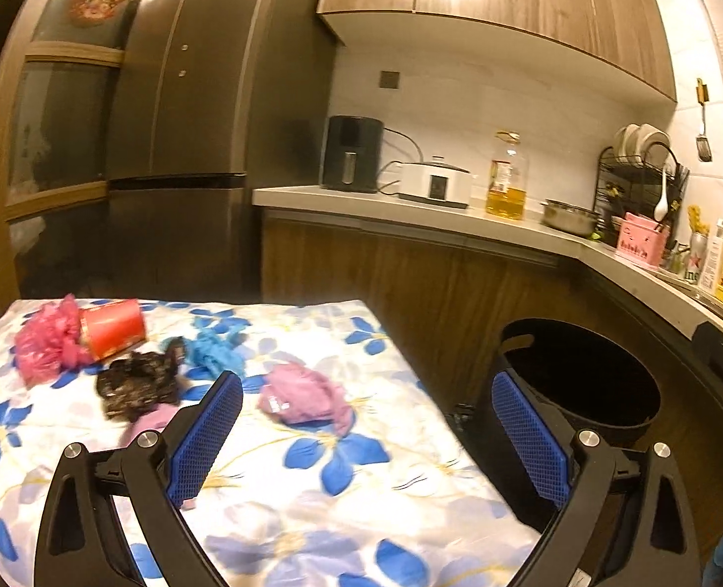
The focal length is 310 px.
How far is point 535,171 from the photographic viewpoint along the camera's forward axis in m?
1.15

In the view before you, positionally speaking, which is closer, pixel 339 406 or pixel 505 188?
pixel 339 406

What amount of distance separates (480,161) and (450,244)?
2.126 ft

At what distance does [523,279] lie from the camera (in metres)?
0.80

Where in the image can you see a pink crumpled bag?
(47, 349)

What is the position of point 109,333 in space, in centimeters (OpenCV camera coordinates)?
(-29.7, 4.8, 26.9)

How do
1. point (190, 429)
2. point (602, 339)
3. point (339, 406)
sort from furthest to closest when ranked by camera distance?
point (602, 339) → point (339, 406) → point (190, 429)

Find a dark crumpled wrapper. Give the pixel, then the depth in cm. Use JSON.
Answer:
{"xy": [139, 388], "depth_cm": 20.2}

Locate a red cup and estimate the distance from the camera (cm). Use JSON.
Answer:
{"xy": [114, 331], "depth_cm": 27.4}

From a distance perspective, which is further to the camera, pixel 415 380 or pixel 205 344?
pixel 415 380

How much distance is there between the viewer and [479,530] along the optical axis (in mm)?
170

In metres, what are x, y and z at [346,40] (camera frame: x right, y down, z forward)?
(-0.077, -1.176, 1.064)

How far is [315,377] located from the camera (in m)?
0.28

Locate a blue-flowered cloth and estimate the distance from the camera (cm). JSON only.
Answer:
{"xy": [320, 512], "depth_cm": 17.8}

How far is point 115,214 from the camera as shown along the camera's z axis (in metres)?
0.91

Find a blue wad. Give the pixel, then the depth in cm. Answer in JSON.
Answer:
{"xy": [218, 349], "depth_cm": 30.6}

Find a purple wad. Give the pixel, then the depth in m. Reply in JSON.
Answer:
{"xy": [305, 396], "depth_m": 0.263}

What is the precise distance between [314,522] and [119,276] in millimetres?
1317

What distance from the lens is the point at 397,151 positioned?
1.25 m

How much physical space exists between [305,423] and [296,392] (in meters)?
0.03

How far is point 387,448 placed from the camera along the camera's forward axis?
0.825 ft

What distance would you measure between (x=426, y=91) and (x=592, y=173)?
87.9 cm

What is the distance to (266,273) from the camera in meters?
0.98
